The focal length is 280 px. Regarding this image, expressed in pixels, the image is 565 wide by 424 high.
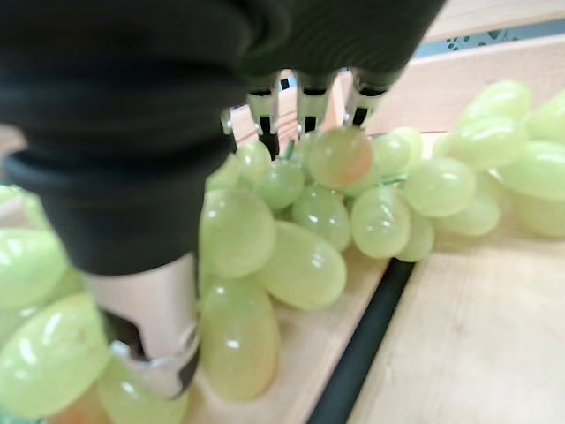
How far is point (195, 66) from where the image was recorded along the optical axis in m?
0.046

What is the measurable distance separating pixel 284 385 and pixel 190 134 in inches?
3.61

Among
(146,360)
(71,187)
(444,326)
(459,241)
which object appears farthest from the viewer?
(459,241)

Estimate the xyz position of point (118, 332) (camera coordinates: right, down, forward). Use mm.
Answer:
(-37, 26, 69)

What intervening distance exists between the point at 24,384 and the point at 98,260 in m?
0.049

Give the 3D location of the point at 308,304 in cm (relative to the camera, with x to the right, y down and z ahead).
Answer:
(1.6, 3.1, 11.1)

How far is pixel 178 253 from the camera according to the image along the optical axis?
64 mm

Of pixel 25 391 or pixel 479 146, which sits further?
pixel 479 146

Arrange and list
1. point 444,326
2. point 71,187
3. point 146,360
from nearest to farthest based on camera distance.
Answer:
1. point 71,187
2. point 146,360
3. point 444,326

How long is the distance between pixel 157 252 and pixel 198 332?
0.115 ft

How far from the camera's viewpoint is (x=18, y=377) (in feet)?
0.242

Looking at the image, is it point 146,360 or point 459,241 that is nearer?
point 146,360

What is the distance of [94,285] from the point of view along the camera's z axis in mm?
63

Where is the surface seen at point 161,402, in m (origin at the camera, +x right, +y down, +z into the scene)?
(-0.034, 0.057, 0.090)

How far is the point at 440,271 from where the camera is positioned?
0.422 ft

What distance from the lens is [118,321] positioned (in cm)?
6.7

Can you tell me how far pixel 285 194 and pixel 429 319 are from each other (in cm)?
7.8

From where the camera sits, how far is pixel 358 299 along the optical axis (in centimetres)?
12.5

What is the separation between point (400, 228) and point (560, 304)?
0.193ft

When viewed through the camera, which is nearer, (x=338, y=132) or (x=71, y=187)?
(x=71, y=187)

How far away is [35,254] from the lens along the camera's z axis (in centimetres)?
9.9

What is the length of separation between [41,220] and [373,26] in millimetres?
145

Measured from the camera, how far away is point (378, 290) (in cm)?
12.8
